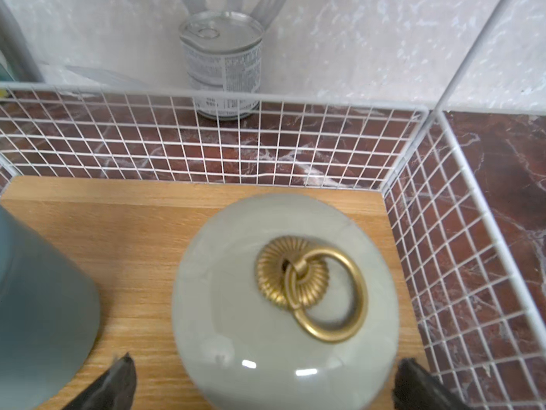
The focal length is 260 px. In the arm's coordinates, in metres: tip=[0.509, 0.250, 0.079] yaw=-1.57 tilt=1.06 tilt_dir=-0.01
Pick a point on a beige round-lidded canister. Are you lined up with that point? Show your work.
Beige round-lidded canister: at (283, 319)
Going straight down, the gripper lands at: (265, 369)
Gap right in the picture ~ 0.004 m
Gap up in the picture ~ 0.008 m
Picture right, in the arm's axes = (cos(yaw), sin(yaw)) = (cos(-1.57), sin(-1.57)) = (0.001, -1.000)
Picture up, in the arm's axes = (-sin(yaw), cos(yaw)) = (1.000, 0.001)
Move = gap right * picture right + gap up * picture up = 0.004 * (0.001, -1.000) + 0.008 * (1.000, 0.001) = (0.008, -0.004) m
Goal = tip + move = (0.509, 0.250) + (0.008, -0.004) = (0.517, 0.246) m
Distance to move = sqrt(0.008**2 + (-0.004)**2) = 0.009 m
Lined up (within 0.02 m)? 0.009 < 0.02, so yes
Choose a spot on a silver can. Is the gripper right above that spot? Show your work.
Silver can: at (221, 61)
Going straight down, the gripper lands at: (265, 369)
Gap right in the picture ~ -0.038 m
Gap up in the picture ~ 0.214 m
Picture right, in the arm's axes = (cos(yaw), sin(yaw)) = (cos(-1.57), sin(-1.57)) = (0.001, -1.000)
Picture up, in the arm's axes = (-sin(yaw), cos(yaw)) = (1.000, 0.001)
Move = gap right * picture right + gap up * picture up = -0.038 * (0.001, -1.000) + 0.214 * (1.000, 0.001) = (0.214, 0.038) m
Goal = tip + move = (0.509, 0.250) + (0.214, 0.038) = (0.723, 0.288) m
Distance to move = sqrt(0.214**2 + 0.038**2) = 0.217 m
Lined up (within 0.02 m)? 0.217 >= 0.02, so no
